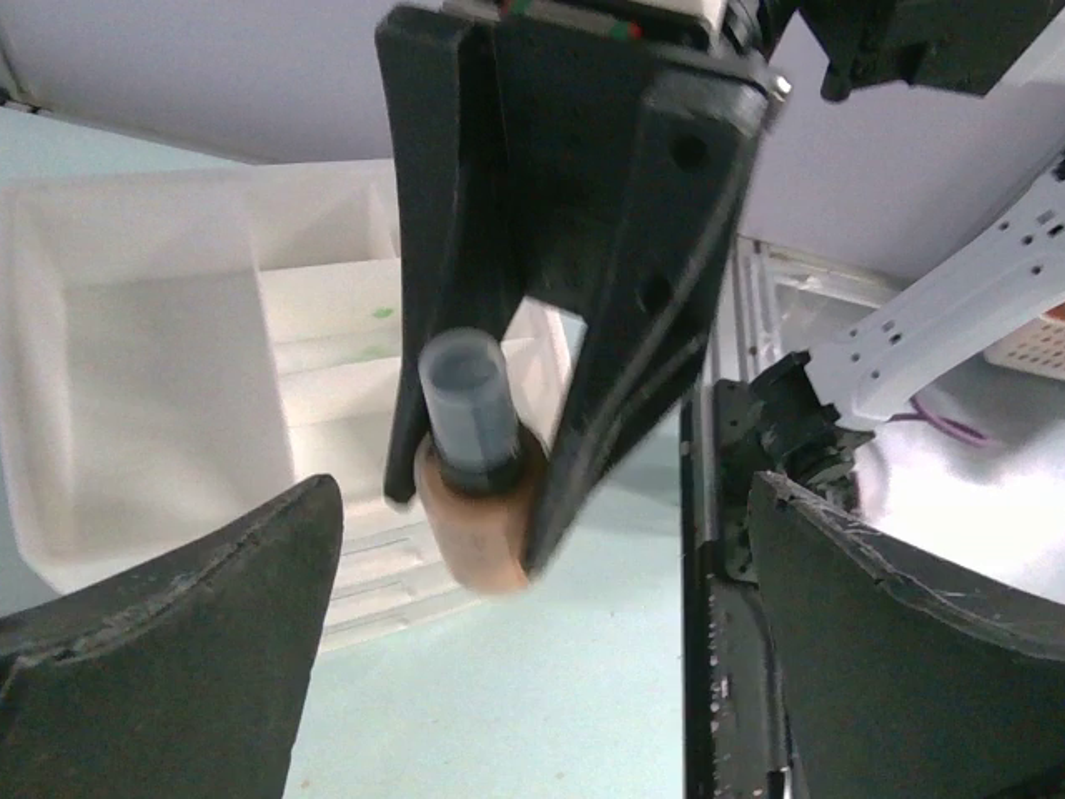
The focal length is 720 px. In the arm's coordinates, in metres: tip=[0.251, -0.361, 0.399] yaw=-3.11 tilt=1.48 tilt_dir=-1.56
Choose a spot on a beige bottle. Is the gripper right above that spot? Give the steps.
Beige bottle: pixel (481, 458)
Where the gripper would land: (426, 758)
Offset right in the picture ≈ -0.012 m (as if seen from straight overhead; perspective puts the point's pixel right of the landing spot)
Offset up in the picture ≈ 0.014 m
Picture right, in the arm's axes = (cos(yaw), sin(yaw)) = (cos(-3.11), sin(-3.11)) = (-1.000, -0.032)
Picture up, in the arm's axes = (-sin(yaw), cos(yaw)) = (0.032, -1.000)
Move = offset right × picture right + offset up × picture up = -0.012 × (-1.000, -0.032) + 0.014 × (0.032, -1.000) = (0.012, -0.014) m
Target = tip + move = (0.251, -0.361) + (0.012, -0.014) = (0.263, -0.375) m
Length of the move = √(0.012² + (-0.014)²) = 0.018 m
Lined up (within 0.02 m)? 0.018 < 0.02, so yes
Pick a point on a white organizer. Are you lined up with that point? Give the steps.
White organizer: pixel (197, 287)
Where the gripper would land: (426, 758)
Offset right in the picture ≈ -0.149 m
Offset up in the picture ≈ 0.188 m
Picture right, in the arm's axes = (cos(yaw), sin(yaw)) = (cos(-3.11), sin(-3.11)) = (-1.000, -0.032)
Picture up, in the arm's axes = (-sin(yaw), cos(yaw)) = (0.032, -1.000)
Move = offset right × picture right + offset up × picture up = -0.149 × (-1.000, -0.032) + 0.188 × (0.032, -1.000) = (0.155, -0.183) m
Target = tip + move = (0.251, -0.361) + (0.155, -0.183) = (0.406, -0.544) m
Length of the move = √(0.155² + (-0.183)²) = 0.240 m
Lined up (within 0.02 m)? 0.240 ≥ 0.02, so no
